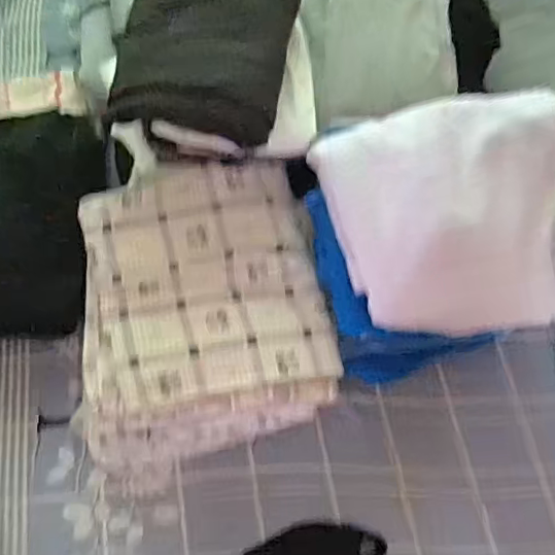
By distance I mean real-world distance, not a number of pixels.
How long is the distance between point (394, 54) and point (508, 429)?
489mm

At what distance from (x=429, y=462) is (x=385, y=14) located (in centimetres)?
55.5

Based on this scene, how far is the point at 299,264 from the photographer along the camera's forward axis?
682 mm

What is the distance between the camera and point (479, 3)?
35.79 inches

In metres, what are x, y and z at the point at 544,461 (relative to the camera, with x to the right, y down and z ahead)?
(0.324, 0.224, 0.754)

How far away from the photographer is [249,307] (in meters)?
0.66

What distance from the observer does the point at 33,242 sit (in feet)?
2.55

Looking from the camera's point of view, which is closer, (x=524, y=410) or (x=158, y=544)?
(x=158, y=544)

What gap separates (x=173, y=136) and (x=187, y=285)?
16.0 cm

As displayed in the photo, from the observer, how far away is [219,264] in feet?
2.16

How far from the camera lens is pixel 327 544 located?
0.66 metres

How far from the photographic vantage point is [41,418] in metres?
0.72

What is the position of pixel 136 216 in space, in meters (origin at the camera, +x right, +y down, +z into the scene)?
(-0.155, -0.067, 0.656)

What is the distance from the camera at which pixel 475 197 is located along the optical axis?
61.2cm

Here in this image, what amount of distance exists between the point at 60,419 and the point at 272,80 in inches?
18.45

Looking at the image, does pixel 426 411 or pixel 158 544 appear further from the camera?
pixel 426 411

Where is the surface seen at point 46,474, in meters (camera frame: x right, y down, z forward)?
(-0.270, 0.230, 0.699)

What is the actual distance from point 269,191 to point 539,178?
0.928ft

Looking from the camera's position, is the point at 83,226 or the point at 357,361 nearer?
the point at 83,226

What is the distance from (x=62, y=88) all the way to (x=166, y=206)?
1.304ft

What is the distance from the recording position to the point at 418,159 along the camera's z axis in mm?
607
